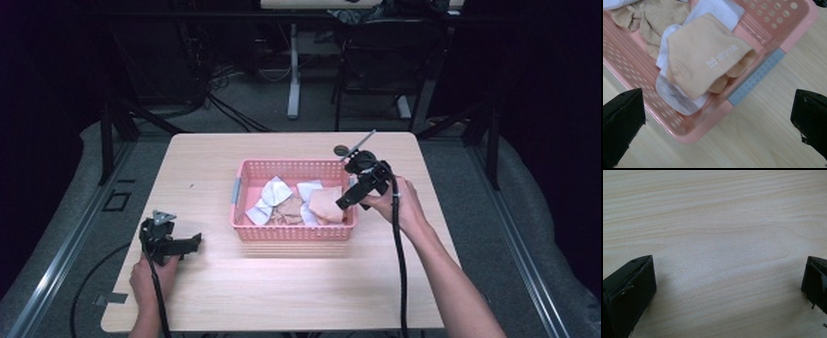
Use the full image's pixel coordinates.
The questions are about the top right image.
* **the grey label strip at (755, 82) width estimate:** 1.2 centimetres.
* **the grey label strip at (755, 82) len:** 7.7 centimetres.
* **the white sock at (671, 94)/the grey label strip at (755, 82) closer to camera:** The grey label strip.
